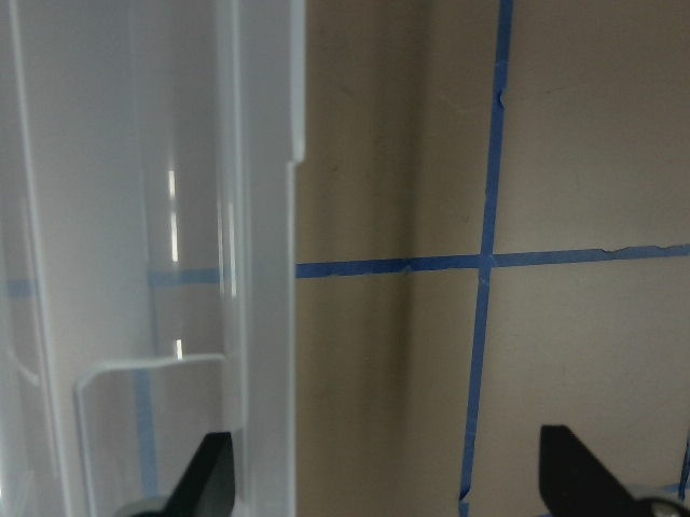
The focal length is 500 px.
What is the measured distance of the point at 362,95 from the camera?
31.3cm

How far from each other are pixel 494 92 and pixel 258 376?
0.248 m

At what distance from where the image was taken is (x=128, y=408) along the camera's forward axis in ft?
1.042

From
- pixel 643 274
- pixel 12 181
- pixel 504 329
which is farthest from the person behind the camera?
pixel 643 274

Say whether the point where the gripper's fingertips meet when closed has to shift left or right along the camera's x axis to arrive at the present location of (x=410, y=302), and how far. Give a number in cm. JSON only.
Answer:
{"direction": "right", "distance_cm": 3.3}

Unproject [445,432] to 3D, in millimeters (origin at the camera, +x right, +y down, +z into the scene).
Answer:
(76, 135, 389)

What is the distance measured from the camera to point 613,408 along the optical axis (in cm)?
43.2

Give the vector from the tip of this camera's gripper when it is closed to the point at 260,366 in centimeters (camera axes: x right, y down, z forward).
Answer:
(-7.0, 1.5, 17.5)

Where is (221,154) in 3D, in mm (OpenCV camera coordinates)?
(-75, -62, 298)

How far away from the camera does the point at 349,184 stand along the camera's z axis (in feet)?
1.063

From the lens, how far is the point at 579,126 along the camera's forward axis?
0.359 meters

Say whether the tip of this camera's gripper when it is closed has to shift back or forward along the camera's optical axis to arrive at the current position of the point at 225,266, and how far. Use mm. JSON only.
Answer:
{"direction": "forward", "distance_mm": 154}

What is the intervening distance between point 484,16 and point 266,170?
0.564 ft

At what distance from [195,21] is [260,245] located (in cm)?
13.3

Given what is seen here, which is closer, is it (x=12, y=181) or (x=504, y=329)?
(x=12, y=181)

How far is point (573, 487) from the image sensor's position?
4.87 inches

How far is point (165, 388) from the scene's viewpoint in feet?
1.053

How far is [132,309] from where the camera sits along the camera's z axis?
0.305 m

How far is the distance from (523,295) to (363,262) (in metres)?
0.131

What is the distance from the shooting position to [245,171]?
30.4cm

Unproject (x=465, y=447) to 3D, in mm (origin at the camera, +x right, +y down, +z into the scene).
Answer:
(94, 150, 398)

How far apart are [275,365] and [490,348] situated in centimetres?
16.3

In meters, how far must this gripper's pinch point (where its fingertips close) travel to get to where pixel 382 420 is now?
0.221

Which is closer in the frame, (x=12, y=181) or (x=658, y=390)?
(x=12, y=181)

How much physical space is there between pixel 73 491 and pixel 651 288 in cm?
45.4

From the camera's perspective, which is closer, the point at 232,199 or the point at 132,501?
the point at 232,199

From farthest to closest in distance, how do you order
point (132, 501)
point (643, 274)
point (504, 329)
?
point (643, 274)
point (504, 329)
point (132, 501)
